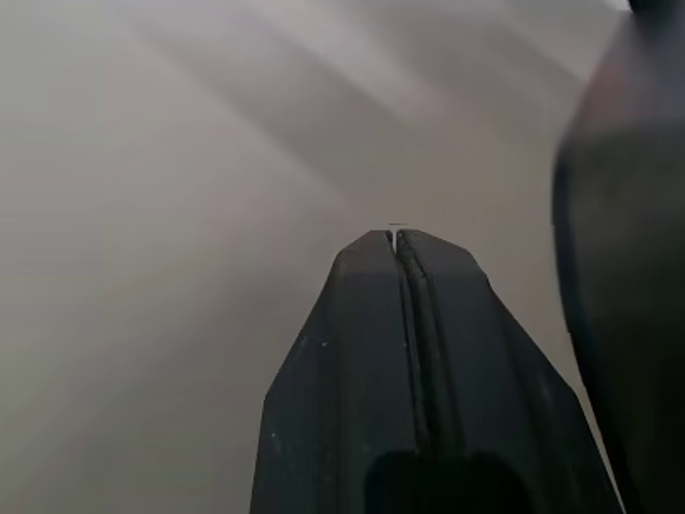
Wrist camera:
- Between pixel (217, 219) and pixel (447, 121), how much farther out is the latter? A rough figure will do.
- Approximately 51 mm
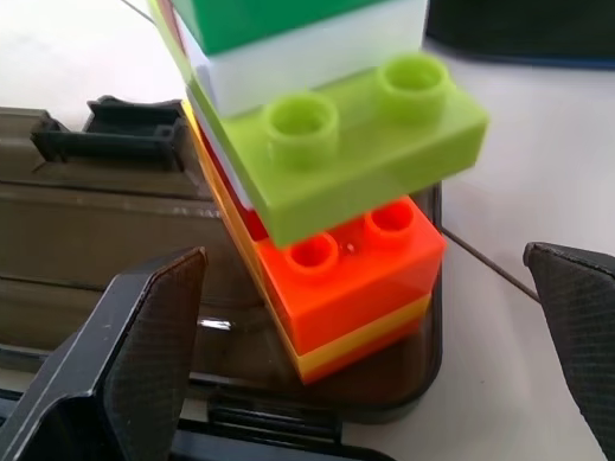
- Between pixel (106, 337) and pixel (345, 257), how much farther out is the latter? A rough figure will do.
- Approximately 23 mm
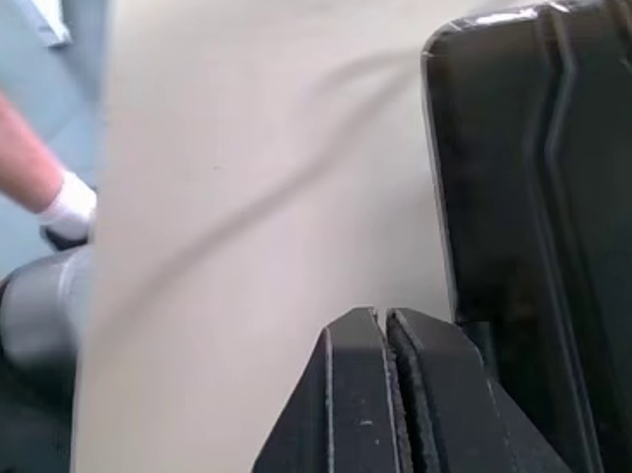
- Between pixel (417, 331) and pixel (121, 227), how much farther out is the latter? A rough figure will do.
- Approximately 120 mm
